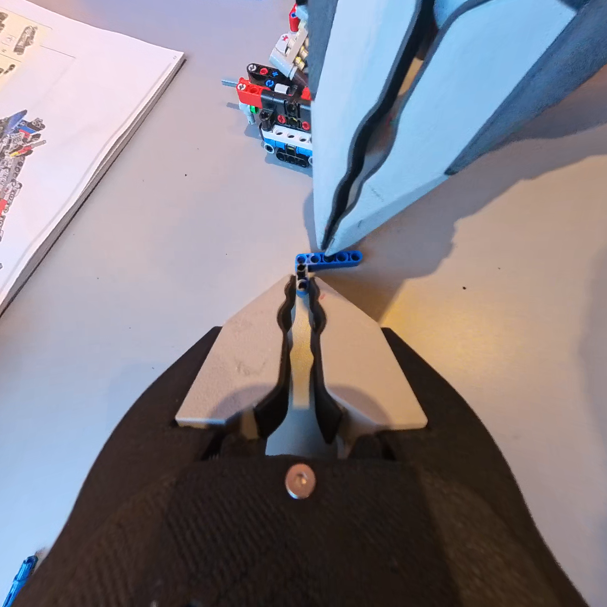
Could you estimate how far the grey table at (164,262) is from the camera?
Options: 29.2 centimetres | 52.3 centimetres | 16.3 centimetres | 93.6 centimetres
16.3 centimetres
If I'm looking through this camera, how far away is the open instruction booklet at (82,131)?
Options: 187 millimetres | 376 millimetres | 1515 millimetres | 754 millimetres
187 millimetres
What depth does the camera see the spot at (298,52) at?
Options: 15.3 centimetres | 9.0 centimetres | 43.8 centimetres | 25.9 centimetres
15.3 centimetres
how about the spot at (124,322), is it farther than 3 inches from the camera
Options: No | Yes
Yes
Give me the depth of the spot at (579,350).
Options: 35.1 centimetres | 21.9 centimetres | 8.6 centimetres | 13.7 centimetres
13.7 centimetres
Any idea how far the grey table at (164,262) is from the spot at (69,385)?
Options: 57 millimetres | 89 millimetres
89 millimetres
